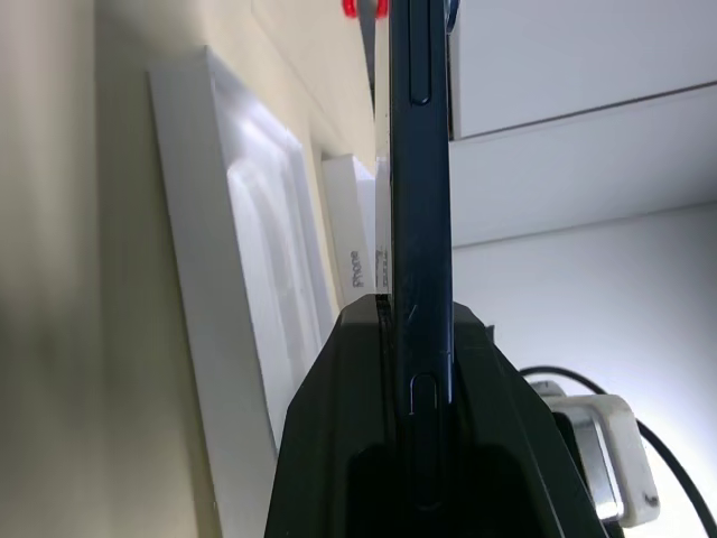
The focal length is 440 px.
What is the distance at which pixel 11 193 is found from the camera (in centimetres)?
10.0

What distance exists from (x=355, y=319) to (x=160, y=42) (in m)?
0.155

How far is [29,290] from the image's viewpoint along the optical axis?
10.1 centimetres

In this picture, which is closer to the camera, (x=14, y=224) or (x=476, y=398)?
(x=476, y=398)

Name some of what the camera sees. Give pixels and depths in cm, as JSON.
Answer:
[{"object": "phone", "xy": [418, 168], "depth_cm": 6.8}]

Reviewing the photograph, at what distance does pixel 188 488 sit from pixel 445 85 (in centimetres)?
14.2

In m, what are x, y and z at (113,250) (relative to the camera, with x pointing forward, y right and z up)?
(0.129, -0.072, 0.006)

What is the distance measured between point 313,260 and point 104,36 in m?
0.156

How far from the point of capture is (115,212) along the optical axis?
13.3 cm

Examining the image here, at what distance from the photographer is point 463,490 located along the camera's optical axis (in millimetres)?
60

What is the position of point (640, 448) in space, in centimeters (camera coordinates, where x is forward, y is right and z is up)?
(16.2, 10.6, -6.7)

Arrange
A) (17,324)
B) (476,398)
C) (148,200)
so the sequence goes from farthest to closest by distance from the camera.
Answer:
1. (148,200)
2. (17,324)
3. (476,398)

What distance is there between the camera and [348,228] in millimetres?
379

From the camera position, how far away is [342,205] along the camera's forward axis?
377 millimetres

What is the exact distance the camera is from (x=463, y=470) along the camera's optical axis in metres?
0.060

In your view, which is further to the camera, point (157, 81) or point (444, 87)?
point (157, 81)

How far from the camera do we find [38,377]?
10.0cm

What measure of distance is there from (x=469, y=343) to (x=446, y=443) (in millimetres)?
18
